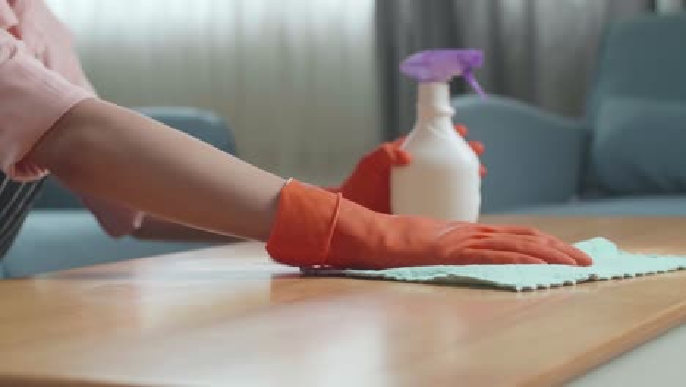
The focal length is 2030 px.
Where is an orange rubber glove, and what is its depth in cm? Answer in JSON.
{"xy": [396, 236], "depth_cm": 214.8}
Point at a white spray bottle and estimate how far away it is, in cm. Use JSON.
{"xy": [439, 144], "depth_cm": 257.8}
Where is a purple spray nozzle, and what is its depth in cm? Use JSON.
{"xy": [444, 66], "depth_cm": 253.6}
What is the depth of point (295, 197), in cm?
212.2
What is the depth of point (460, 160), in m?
2.583
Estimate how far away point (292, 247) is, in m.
2.141
